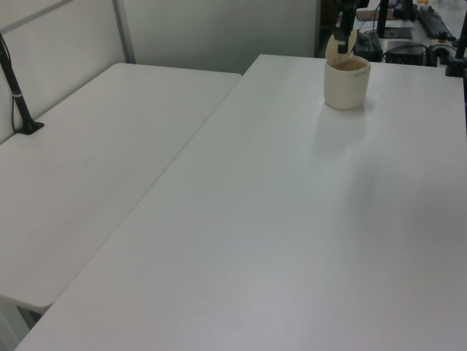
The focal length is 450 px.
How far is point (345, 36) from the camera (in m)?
1.040
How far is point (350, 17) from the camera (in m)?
1.024
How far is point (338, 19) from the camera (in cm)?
101.2
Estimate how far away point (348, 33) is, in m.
1.060
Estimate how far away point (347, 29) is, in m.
1.047
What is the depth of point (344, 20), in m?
1.015
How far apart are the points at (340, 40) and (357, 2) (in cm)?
10.2
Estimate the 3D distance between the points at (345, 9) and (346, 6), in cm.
0.9
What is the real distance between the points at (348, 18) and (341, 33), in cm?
4.0
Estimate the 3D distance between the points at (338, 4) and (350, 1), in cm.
2.8
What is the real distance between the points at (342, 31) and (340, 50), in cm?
8.3
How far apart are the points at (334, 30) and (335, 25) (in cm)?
1.0
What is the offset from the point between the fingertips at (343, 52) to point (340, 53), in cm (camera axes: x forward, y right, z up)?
-0.3, -0.8, -0.3
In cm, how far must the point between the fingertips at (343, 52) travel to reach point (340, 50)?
1.8
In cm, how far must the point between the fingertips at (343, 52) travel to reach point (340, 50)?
1.9
